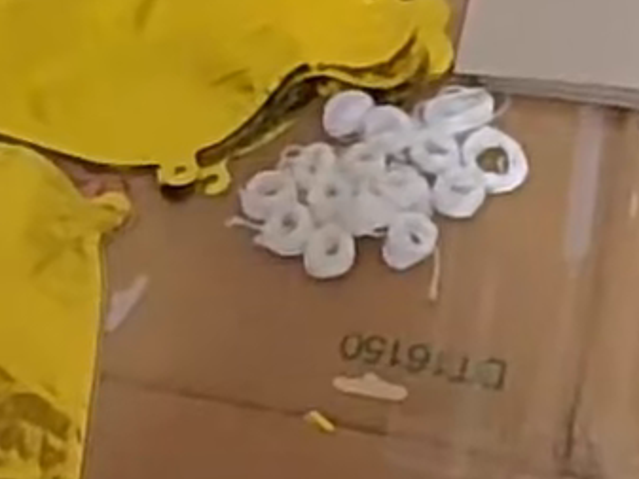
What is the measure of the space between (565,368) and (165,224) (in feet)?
0.569

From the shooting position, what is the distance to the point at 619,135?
0.558 metres

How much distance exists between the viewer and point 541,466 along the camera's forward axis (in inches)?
18.74

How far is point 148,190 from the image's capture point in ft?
1.825

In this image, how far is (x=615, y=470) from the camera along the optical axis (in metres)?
0.472

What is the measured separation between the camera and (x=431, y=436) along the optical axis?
48.5cm

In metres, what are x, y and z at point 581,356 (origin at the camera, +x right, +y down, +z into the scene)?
(0.099, 0.045, 0.501)

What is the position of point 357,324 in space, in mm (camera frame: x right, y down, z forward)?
(15, 33, 514)

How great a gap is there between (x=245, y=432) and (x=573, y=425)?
121mm

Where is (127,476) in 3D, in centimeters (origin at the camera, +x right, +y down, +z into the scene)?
(-7.0, 8.7, 48.3)

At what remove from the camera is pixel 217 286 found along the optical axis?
526 millimetres

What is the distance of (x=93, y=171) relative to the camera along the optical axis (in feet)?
1.842

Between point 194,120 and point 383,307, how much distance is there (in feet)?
0.404

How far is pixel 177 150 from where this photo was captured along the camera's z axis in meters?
0.562

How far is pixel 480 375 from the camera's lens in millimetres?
500

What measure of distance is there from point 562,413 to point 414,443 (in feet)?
0.184

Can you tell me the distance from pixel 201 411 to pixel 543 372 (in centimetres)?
12.9
